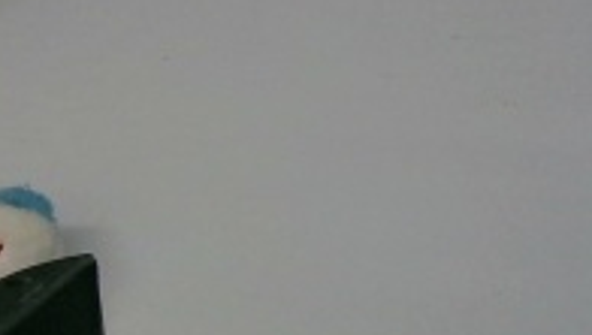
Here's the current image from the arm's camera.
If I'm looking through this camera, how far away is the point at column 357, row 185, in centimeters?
I'd say 24.9 centimeters.
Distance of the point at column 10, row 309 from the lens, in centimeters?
Maybe 7.6 centimeters.
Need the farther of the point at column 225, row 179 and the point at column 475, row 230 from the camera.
The point at column 225, row 179 is the farther one.
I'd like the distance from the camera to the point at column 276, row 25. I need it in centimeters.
About 37.4 centimeters.
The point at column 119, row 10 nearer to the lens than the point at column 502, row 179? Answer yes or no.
no
